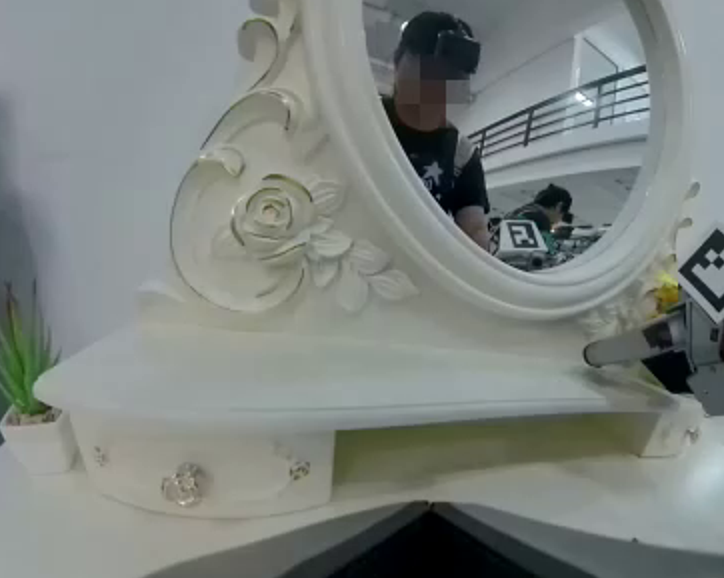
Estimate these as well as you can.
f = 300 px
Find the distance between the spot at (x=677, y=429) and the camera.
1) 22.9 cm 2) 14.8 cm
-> 1)
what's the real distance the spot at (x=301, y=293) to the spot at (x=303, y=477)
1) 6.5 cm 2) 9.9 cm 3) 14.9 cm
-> 3)
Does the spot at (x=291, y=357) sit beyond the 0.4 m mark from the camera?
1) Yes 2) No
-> 2)
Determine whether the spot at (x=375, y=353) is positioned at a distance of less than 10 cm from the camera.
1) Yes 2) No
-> 2)
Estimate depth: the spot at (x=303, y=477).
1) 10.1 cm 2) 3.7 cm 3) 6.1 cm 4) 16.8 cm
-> 4)
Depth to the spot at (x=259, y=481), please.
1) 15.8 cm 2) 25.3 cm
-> 1)
